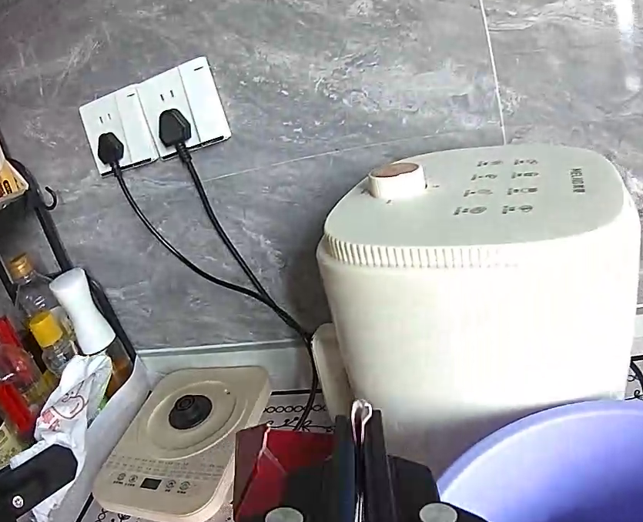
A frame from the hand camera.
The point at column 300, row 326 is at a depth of 54 cm.
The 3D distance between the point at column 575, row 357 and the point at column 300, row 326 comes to 36 cm.
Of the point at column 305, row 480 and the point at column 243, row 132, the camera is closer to the point at column 305, row 480.
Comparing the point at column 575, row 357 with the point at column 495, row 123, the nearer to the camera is the point at column 575, row 357.
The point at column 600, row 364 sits 23 cm from the camera.
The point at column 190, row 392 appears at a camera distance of 56 cm.
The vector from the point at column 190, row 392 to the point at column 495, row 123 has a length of 46 cm.
